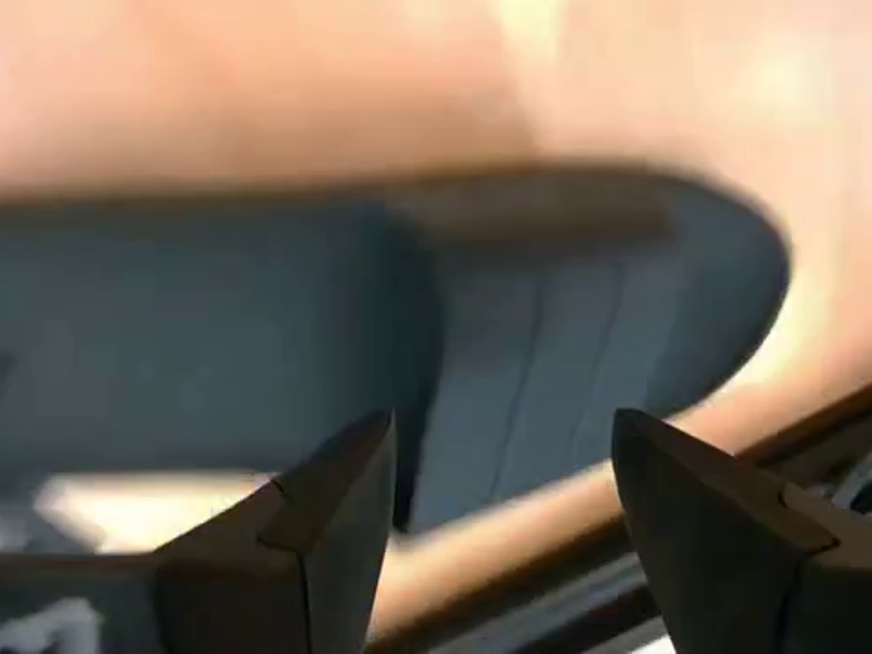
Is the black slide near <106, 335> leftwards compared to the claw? yes
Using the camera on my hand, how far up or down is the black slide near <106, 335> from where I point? up 0.7 cm
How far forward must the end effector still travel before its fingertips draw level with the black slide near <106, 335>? 3.1 cm
